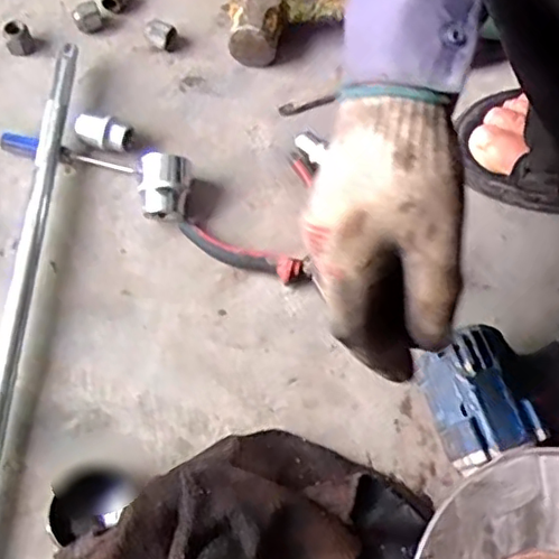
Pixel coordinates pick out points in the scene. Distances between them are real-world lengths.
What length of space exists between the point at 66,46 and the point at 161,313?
260 millimetres

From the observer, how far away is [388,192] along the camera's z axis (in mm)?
320

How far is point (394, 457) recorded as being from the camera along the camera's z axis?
1.536ft

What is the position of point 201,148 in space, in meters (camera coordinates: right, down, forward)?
(-0.066, -0.111, 0.571)

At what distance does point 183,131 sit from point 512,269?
11.58 inches

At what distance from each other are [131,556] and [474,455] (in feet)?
0.701

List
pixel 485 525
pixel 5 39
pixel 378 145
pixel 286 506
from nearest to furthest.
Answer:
pixel 378 145 < pixel 485 525 < pixel 286 506 < pixel 5 39

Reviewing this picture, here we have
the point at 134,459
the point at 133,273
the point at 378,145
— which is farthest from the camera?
the point at 133,273

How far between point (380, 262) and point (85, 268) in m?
0.271

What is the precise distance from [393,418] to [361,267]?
0.189 meters

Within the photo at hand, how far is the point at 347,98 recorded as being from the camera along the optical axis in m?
0.346

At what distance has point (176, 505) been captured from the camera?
1.294ft

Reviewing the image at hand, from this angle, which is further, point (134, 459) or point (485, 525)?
point (134, 459)

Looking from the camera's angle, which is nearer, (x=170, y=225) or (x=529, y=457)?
(x=529, y=457)

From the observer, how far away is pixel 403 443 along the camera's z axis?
472mm

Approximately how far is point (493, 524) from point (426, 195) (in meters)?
0.183

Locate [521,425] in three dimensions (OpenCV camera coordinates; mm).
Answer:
(152, 91, 419)

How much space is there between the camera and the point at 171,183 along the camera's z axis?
1.668 feet

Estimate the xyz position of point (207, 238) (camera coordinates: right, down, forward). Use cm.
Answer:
(-5.4, -3.1, 51.3)

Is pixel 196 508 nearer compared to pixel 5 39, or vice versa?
pixel 196 508

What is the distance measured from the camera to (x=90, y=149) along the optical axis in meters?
0.554

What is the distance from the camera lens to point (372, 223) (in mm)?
321

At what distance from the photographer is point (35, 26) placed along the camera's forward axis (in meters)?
0.595
